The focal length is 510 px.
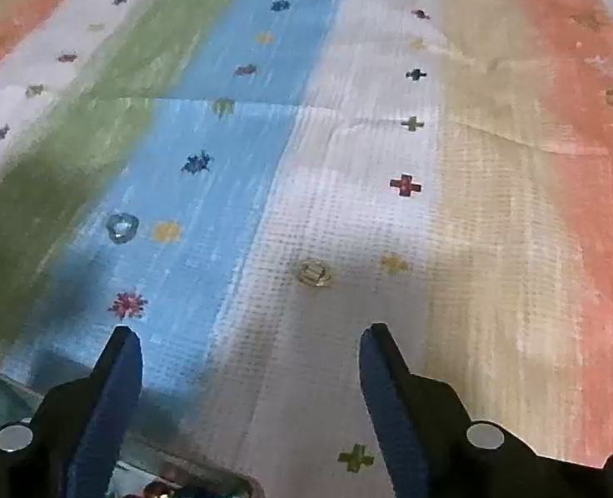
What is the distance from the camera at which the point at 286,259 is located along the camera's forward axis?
296mm

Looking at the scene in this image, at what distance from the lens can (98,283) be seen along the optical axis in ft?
0.951

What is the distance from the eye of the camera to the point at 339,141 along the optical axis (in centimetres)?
34.9

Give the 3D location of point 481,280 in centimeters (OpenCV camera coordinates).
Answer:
(10.0, 1.8, 28.0)

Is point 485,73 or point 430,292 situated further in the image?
point 485,73

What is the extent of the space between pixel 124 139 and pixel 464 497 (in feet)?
1.177

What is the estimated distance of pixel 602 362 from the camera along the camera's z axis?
0.813 feet

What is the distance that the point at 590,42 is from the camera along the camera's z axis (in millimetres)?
429

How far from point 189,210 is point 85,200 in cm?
7.7

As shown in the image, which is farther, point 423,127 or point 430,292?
point 423,127

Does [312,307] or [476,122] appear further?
[476,122]

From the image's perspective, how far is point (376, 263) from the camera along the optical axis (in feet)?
0.956

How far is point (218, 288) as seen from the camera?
288 millimetres

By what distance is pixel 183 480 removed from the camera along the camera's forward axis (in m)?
0.200

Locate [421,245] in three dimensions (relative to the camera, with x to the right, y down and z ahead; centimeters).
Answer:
(6.8, -0.2, 29.7)

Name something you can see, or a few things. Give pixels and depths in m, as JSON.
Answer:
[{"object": "striped cloth", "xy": [510, 140], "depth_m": 0.343}]

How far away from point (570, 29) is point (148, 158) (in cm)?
42.8

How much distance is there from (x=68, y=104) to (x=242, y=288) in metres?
0.248
